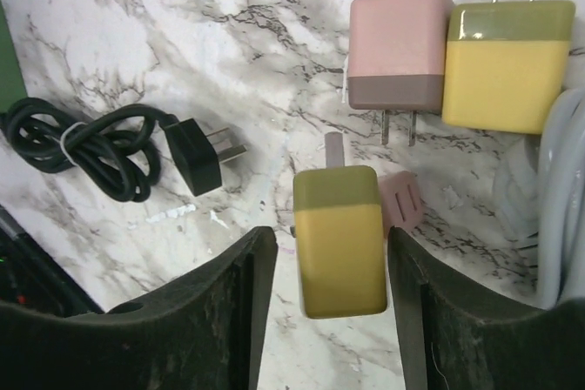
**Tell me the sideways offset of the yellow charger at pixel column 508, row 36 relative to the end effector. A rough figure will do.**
It comes to 63 millimetres right.

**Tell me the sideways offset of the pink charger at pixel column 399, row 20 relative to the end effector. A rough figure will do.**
It comes to 27 millimetres right.

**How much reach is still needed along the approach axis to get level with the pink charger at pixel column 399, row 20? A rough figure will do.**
About 63 millimetres, forward only.

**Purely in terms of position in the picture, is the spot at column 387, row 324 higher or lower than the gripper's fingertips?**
The spot at column 387, row 324 is lower in the picture.

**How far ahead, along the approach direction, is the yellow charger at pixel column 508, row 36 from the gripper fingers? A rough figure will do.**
Looks like 43 millimetres.

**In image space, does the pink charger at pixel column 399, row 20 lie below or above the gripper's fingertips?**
The pink charger at pixel column 399, row 20 appears above the gripper's fingertips in the photo.

